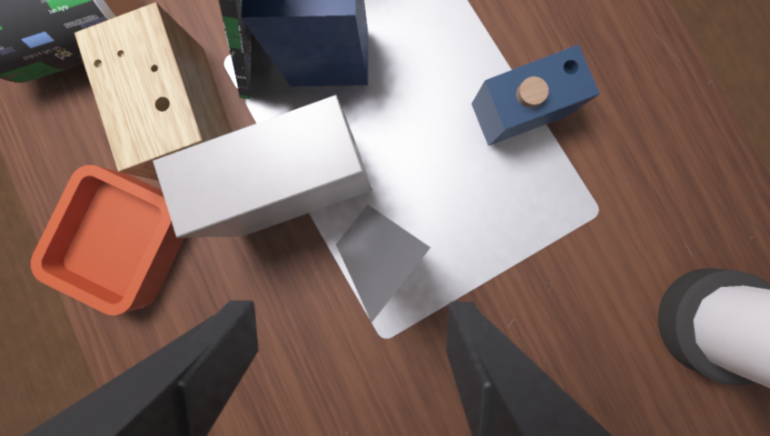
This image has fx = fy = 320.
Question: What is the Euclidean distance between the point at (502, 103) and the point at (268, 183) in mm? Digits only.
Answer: 179

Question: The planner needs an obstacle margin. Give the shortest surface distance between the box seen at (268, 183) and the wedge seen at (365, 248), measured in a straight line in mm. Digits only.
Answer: 10

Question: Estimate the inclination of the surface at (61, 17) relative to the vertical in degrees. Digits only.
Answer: 46

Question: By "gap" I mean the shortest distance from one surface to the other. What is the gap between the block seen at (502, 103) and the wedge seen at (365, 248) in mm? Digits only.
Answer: 107

